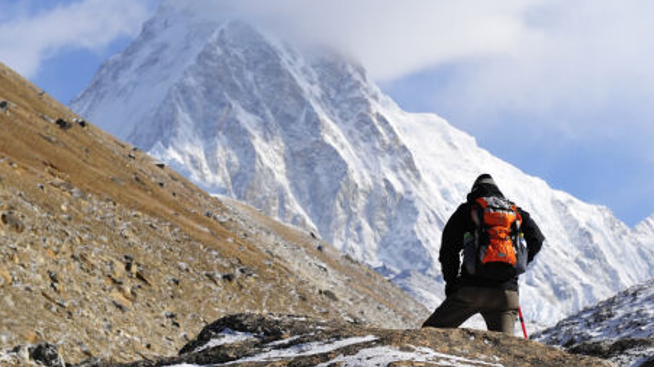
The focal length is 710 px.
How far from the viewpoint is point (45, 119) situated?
5949 cm

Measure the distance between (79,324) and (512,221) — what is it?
1885cm

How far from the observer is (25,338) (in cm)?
2039

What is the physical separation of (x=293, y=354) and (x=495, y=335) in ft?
6.96

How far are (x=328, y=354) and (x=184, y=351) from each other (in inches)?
115

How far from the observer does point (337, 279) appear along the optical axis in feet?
261

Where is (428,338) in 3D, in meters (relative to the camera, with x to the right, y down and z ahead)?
(1.03, 1.58, 7.16)

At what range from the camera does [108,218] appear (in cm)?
4006

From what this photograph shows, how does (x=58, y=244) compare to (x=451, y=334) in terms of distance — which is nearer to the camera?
(x=451, y=334)

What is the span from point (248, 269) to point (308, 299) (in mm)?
5807

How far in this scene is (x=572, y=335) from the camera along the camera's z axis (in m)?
23.3

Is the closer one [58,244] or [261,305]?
[58,244]

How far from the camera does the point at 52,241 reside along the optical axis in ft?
96.4

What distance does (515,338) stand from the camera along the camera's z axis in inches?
291

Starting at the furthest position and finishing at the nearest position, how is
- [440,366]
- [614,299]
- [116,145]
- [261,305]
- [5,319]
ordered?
1. [116,145]
2. [261,305]
3. [614,299]
4. [5,319]
5. [440,366]

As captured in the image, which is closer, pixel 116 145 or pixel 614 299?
pixel 614 299

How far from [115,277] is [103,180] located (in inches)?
820

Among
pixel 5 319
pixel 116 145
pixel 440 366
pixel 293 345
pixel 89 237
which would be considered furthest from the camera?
pixel 116 145

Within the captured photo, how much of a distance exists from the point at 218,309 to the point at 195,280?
277cm

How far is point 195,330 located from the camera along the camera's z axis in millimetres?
32785

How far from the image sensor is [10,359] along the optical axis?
1713 cm

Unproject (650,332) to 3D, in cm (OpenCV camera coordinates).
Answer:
(916, 423, 1961)

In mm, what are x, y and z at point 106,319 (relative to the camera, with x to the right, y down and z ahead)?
(-7903, 4912, 26043)
